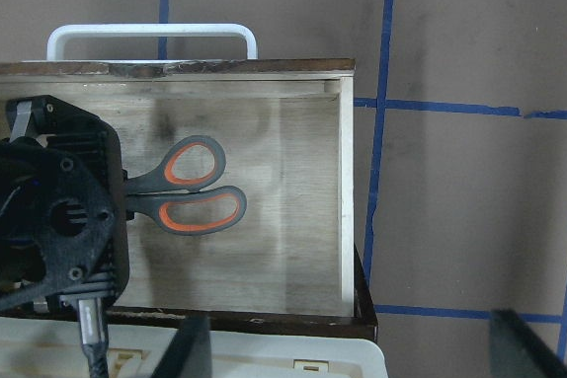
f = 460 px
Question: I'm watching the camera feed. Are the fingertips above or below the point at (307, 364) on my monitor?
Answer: In the photo, the fingertips are above the point at (307, 364).

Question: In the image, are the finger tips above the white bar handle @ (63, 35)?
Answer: No.

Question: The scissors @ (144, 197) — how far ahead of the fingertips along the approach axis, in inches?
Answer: The scissors @ (144, 197) is 7.4 inches ahead.

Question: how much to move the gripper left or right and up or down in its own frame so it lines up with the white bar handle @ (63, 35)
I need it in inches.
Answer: The gripper should go 8.3 inches left and 5.1 inches up.

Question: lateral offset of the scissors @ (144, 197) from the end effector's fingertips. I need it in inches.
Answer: Maybe 5.5 inches left.

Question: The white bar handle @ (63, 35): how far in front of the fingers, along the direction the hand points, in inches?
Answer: 8.8 inches.

